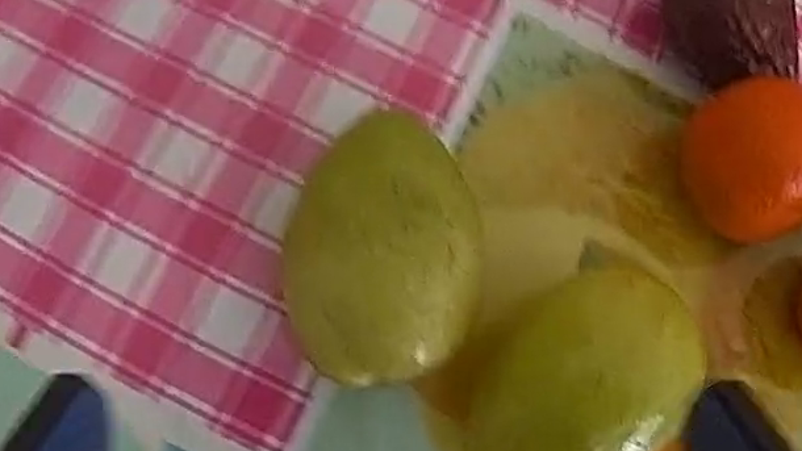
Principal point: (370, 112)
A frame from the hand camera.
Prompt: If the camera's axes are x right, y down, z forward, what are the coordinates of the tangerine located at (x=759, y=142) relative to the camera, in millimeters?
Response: (79, -3, 160)

